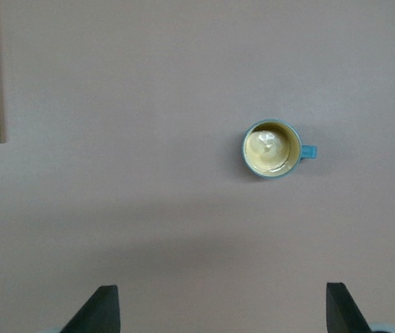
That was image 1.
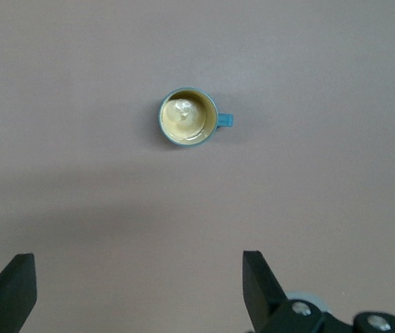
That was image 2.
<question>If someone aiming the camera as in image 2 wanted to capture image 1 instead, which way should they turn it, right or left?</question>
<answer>Left.</answer>
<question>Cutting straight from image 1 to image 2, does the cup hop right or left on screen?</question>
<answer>Left.</answer>
